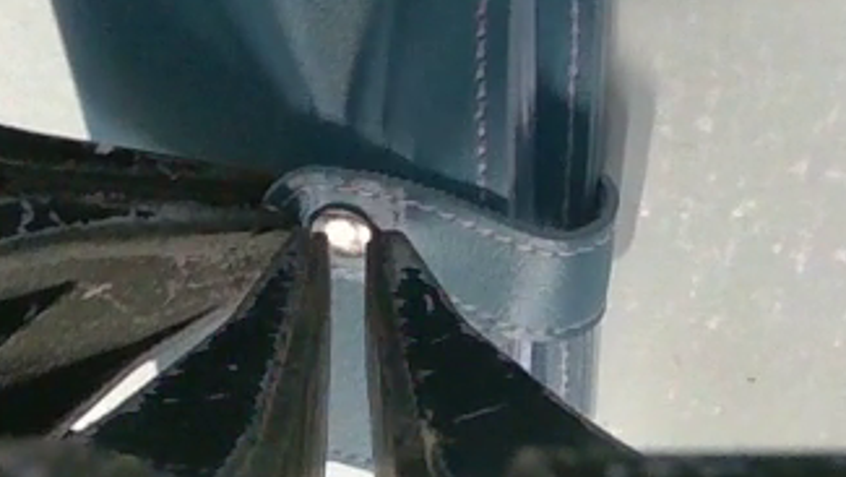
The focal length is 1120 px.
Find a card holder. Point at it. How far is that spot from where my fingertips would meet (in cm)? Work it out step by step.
Where the fingertips would meet: pixel (346, 251), depth ≈ 14.9 cm
Card holder: pixel (279, 16), depth ≈ 14.1 cm
Ahead = object depth - fingertip depth = 14.1 - 14.9 = -0.8 cm
Right of the fingertips ≈ -0.8 cm
Down from the fingertips ≈ -3.0 cm
Distance = √(ahead² + right² + down²) = √((-0.8)² + (-0.8)² + (-3.0)²) = 3.2 cm
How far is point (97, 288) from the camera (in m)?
0.135
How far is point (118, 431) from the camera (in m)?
0.082
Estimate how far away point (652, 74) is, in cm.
14.2
